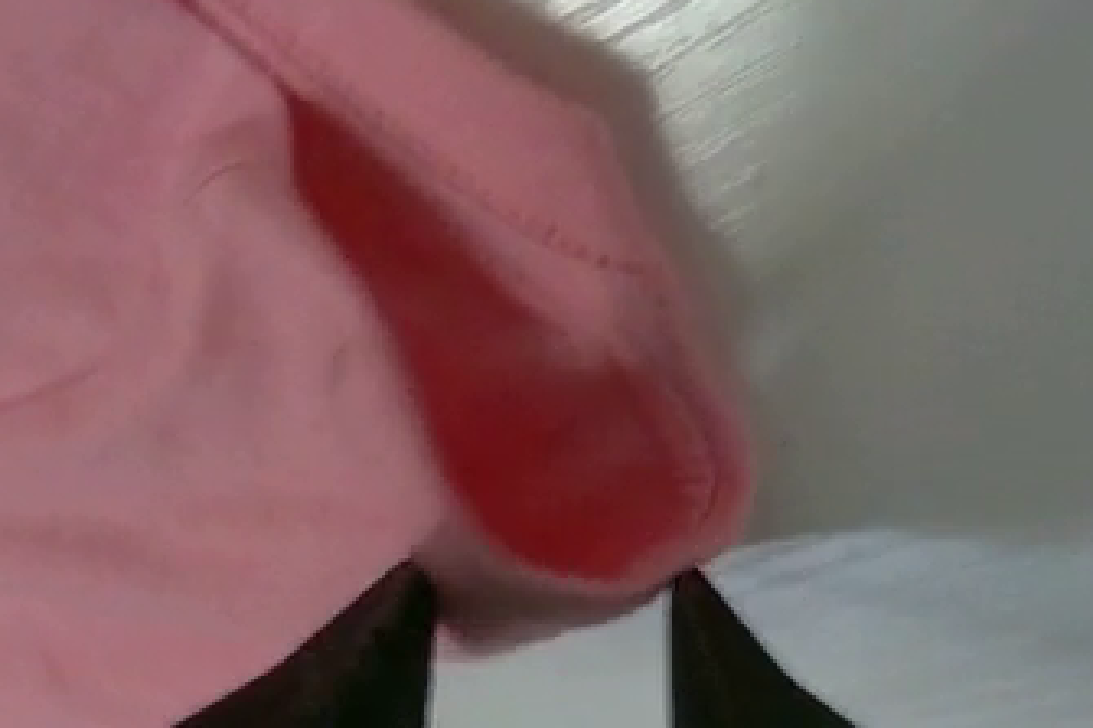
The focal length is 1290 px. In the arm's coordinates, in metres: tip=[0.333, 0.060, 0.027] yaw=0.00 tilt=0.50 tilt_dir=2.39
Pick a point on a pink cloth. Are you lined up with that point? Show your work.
Pink cloth: at (50, 275)
Where the gripper would land: (575, 555)
Error right in the image ≈ -0.072 m
Error up in the image ≈ 0.026 m
Image right, in the arm's axes = (cos(yaw), sin(yaw)) = (cos(0.00), sin(0.00)) = (1.000, 0.000)
Image up, in the arm's axes = (-sin(yaw), cos(yaw)) = (0.000, 1.000)
Move = error right · image right + error up · image up = -0.072 · (1.000, 0.000) + 0.026 · (0.000, 1.000) = (-0.072, 0.026) m
Goal = tip + move = (0.333, 0.060) + (-0.072, 0.026) = (0.261, 0.086) m
Length of the move = √((-0.072)² + 0.026²) = 0.077 m
Lined up (within 0.02 m)? 0.077 ≥ 0.02, so no
